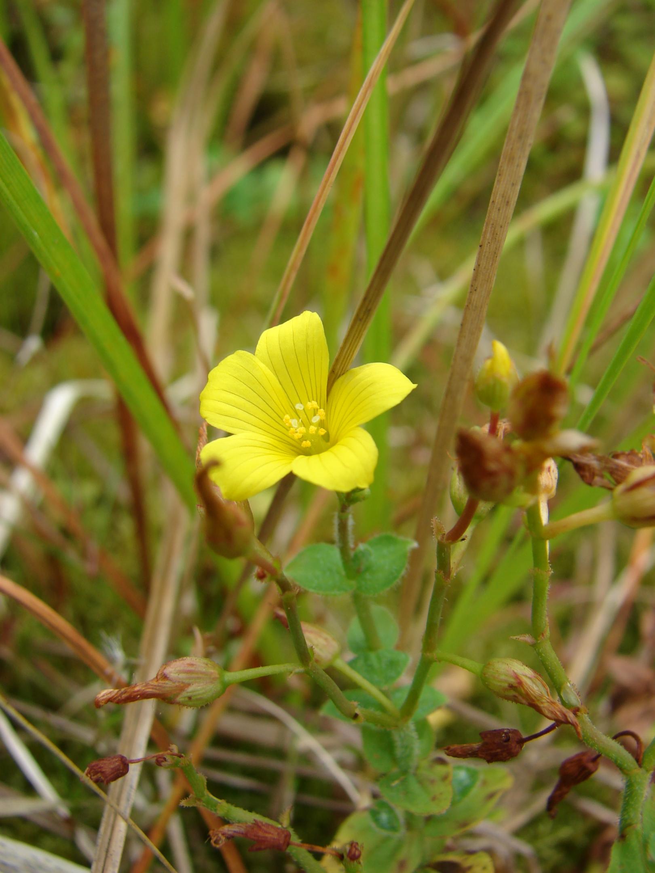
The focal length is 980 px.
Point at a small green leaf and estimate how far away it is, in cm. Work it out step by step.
Location: (470, 800)
Opposite edges: (429, 836), (504, 767)
Size in the image = √((504 − 429)² + (836 − 767)²) = 102 px
Physical size ≈ 1.1 cm
Depth = focal length × physical size ÷ size in the image = 980 × 1.1 ÷ 102 = 10.6 cm
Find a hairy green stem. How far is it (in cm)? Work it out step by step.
Location: (549, 652)
Opposite edges: (526, 513), (625, 775)
Size in the image = √((625 − 526)² + (775 − 513)²) = 280 px
Physical size ≈ 2.5 cm
Depth = focal length × physical size ÷ size in the image = 980 × 2.5 ÷ 280 = 8.8 cm
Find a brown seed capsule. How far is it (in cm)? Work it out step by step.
Location: (174, 684)
Opposite edges: (95, 699), (225, 674)
Size in the image = √((225 − 95)² + (699 − 674)²) = 132 px
Physical size ≈ 1.1 cm
Depth = focal length × physical size ÷ size in the image = 980 × 1.1 ÷ 132 = 8.2 cm
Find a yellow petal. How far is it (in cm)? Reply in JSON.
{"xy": [298, 358], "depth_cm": 10.2}
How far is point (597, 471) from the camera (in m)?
0.085
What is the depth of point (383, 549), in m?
0.101
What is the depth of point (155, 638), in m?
0.122
